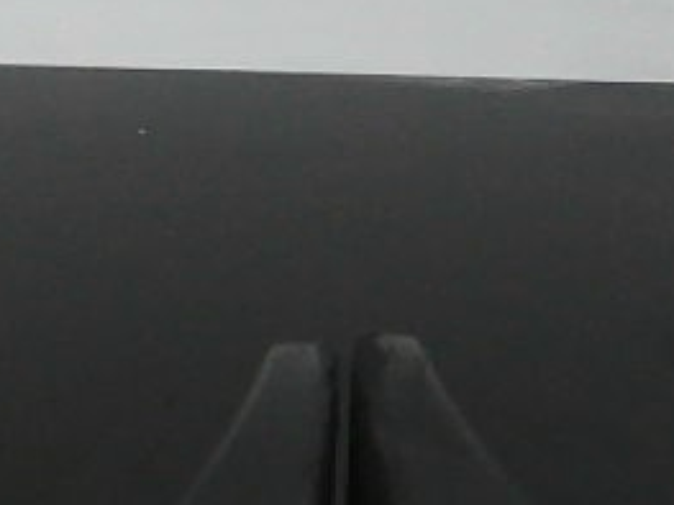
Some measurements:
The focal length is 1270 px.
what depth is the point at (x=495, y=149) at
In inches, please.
About 29.4 inches
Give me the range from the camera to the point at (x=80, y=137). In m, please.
About 0.744 metres
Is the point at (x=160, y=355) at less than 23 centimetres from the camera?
No
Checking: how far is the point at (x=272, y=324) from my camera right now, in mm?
About 549 millimetres
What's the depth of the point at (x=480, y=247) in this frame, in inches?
About 24.6 inches
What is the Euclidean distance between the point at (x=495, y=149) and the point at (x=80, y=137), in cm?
About 24.5 centimetres
